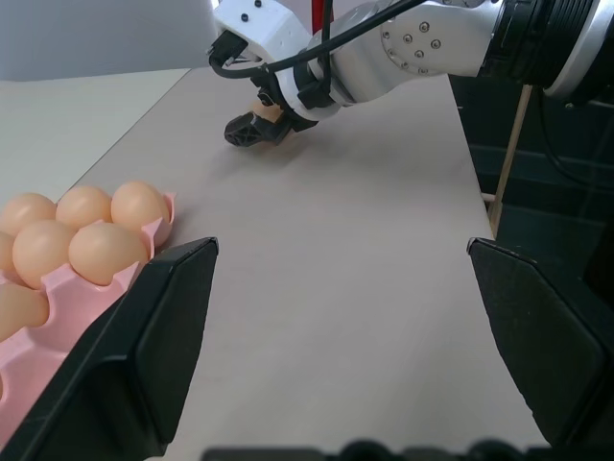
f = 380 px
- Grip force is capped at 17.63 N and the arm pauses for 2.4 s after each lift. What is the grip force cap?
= 17.63 N
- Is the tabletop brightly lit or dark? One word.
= Bright
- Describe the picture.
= A robot arm works over a pale tabletop with a pink carton of brown eggs on the left and dark gripper jaws in the foreground.
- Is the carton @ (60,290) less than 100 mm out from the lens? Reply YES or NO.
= NO.
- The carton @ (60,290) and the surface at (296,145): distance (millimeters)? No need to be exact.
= 237
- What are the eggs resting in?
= The eggs are resting in a pink carton.
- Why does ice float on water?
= Ice floats because it is less dense than liquid water.
